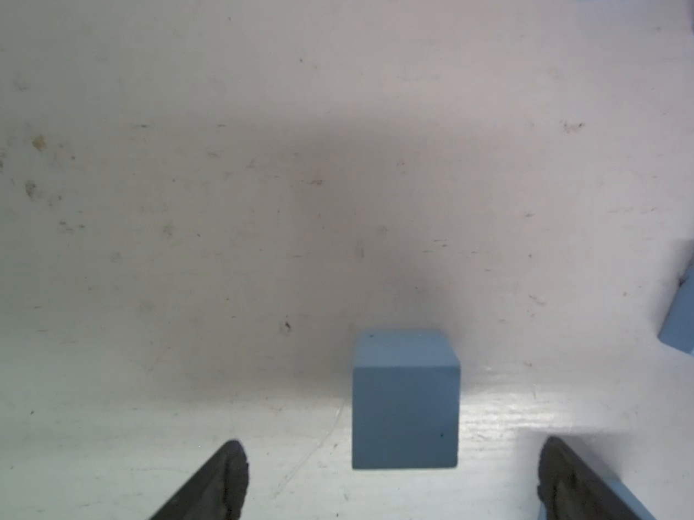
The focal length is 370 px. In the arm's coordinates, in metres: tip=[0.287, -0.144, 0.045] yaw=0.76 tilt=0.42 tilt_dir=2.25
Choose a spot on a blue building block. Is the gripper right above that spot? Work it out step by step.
Blue building block: pixel (406, 363)
Spot straight below the gripper: (393, 438)
Offset right in the image ≈ 0.003 m
Offset up in the image ≈ 0.021 m
Image right, in the arm's axes = (cos(yaw), sin(yaw)) = (cos(0.76), sin(0.76)) = (0.725, 0.689)
Image up, in the arm's axes = (-sin(yaw), cos(yaw)) = (-0.689, 0.725)
Move = offset right × image right + offset up × image up = 0.003 × (0.725, 0.689) + 0.021 × (-0.689, 0.725) = (-0.012, 0.017) m
Target = tip + move = (0.287, -0.144) + (-0.012, 0.017) = (0.275, -0.127) m
Length of the move = √((-0.012)² + 0.017²) = 0.021 m
Lined up (within 0.02 m)? 0.021 ≥ 0.02, so no
